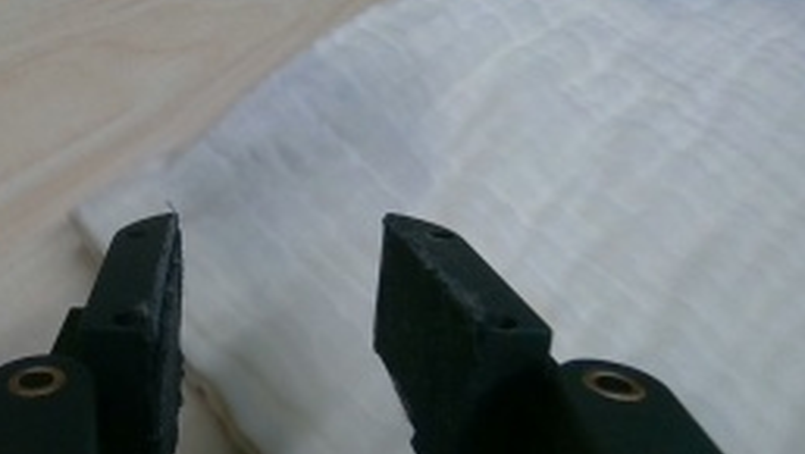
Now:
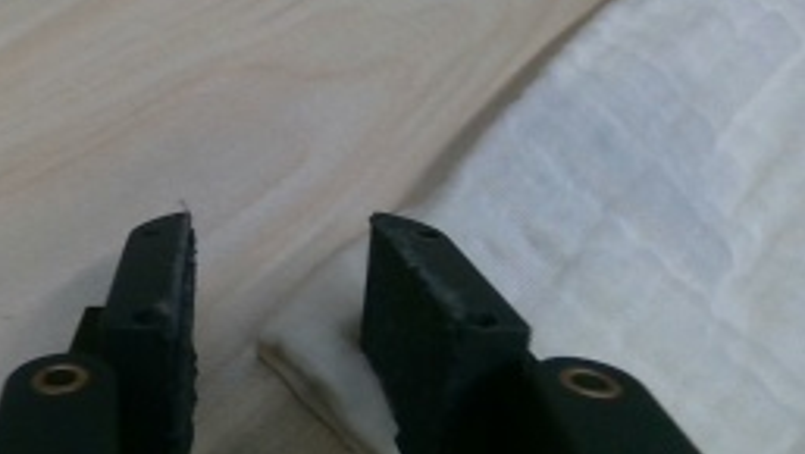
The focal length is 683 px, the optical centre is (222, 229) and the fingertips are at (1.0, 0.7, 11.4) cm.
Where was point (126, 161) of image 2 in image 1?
out of view
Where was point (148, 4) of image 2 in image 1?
out of view
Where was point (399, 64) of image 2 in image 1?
[215, 44]
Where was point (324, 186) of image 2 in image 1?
[140, 129]
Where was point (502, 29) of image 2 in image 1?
[300, 24]
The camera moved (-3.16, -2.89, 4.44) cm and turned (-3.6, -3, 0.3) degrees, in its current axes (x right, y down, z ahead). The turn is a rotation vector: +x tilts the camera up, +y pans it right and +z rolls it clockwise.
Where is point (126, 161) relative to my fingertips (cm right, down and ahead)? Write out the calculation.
Match in image 1: out of view, so can't triangulate
Depth ≈ 13.0 cm
Right of the camera = (x − centre x) × depth / focal length = (126 − 222) × 13.0 / 683 = -1.8 cm
Down from the camera = (y − centre y) × depth / focal length = (161 − 229) × 13.0 / 683 = -1.3 cm
Offset = (right, down, depth) − fingertips = (-1.8, -1.3, 13.0) − (1.0, 0.7, 11.4) = (-2.8, -2.0, 1.6) cm
If I closed now, would that point be between the fingertips? no
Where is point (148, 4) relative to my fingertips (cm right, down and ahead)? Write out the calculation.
Match in image 1: out of view, so can't triangulate
Depth ≈ 14.8 cm
Right of the camera = (x − centre x) × depth / focal length = (148 − 222) × 14.8 / 683 = -1.6 cm
Down from the camera = (y − centre y) × depth / focal length = (4 − 229) × 14.8 / 683 = -4.9 cm
Offset = (right, down, depth) − fingertips = (-1.6, -4.9, 14.8) − (1.0, 0.7, 11.4) = (-2.6, -5.6, 3.4) cm
If I closed now, would that point be between the fingertips? no
